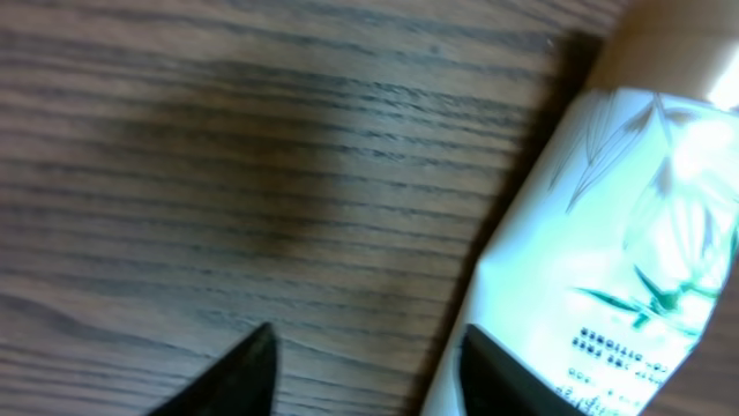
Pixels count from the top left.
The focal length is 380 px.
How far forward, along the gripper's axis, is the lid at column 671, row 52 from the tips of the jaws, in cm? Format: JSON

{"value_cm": 3.9}

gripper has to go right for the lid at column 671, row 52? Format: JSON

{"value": true}

